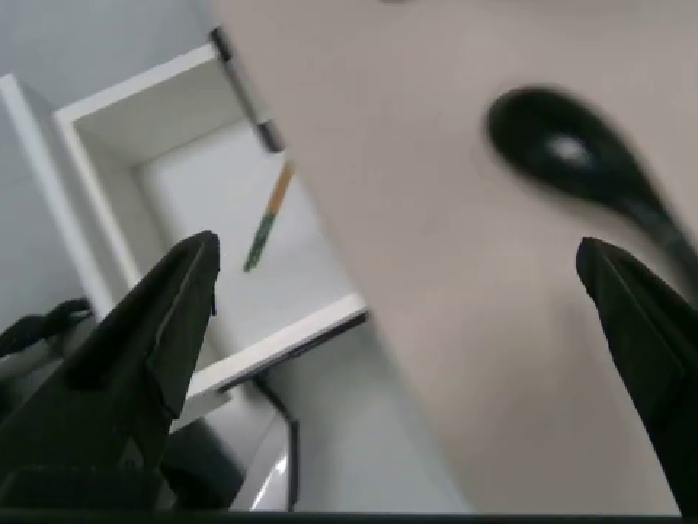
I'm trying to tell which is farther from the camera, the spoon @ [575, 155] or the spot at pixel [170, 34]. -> The spot at pixel [170, 34]
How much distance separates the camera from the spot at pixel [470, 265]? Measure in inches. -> Approx. 8.0 inches
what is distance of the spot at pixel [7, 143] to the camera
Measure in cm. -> Approx. 105.1 centimetres
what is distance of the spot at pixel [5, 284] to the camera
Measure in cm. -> Approx. 101.0 centimetres
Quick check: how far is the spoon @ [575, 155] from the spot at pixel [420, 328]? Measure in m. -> Approx. 0.094 metres
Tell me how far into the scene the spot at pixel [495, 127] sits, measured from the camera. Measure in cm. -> Approx. 20.0 centimetres
